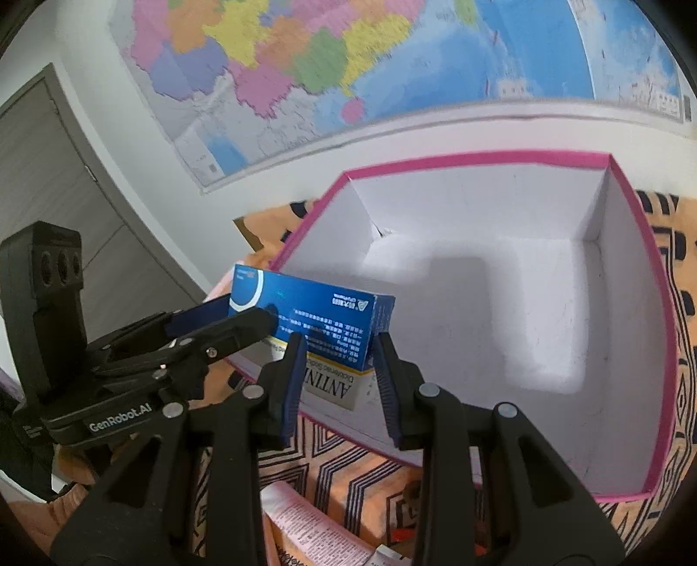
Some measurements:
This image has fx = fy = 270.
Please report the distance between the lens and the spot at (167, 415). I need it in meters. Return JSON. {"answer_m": 0.060}
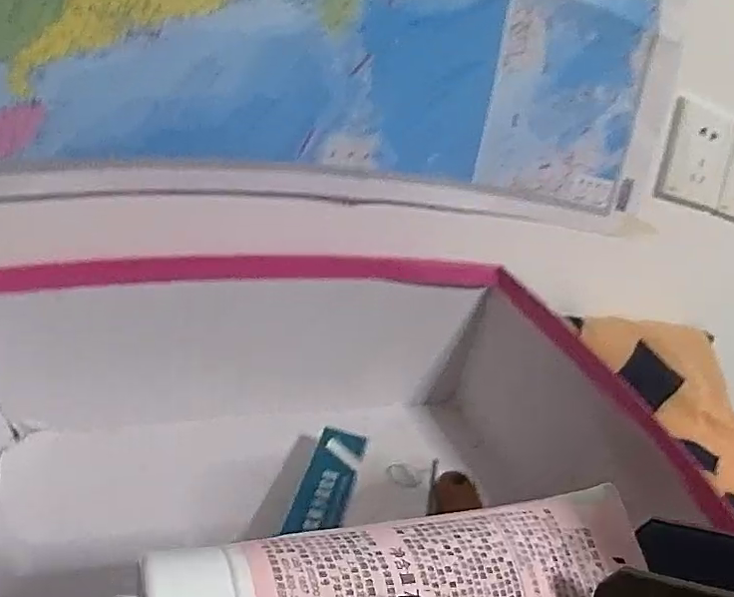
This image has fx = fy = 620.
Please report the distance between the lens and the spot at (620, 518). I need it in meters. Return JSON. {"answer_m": 0.166}
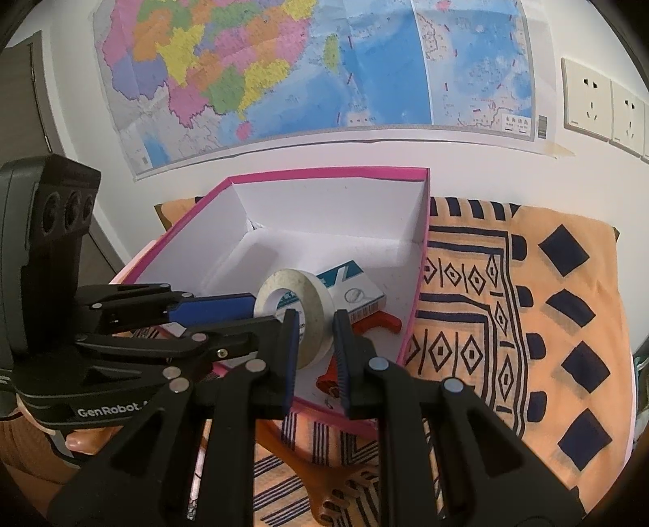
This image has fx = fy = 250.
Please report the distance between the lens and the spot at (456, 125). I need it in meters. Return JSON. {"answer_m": 0.224}
